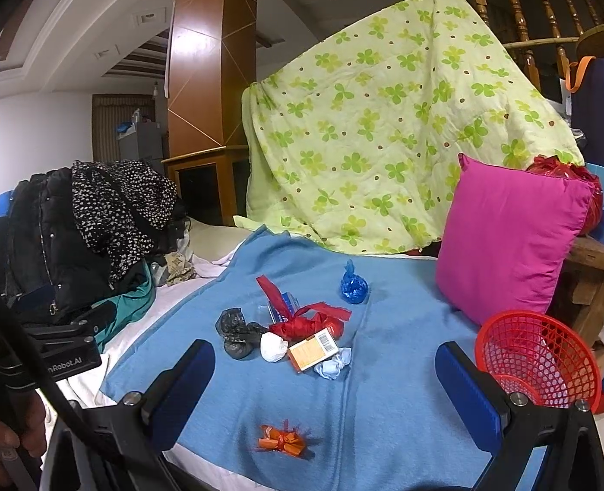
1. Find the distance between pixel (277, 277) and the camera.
82.4 centimetres
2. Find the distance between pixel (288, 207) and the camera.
125.2 centimetres
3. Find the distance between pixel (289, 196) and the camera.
115.5 centimetres
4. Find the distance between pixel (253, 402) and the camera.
38.3 centimetres
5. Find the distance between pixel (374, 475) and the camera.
24.8 centimetres
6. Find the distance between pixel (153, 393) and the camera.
7.2 centimetres
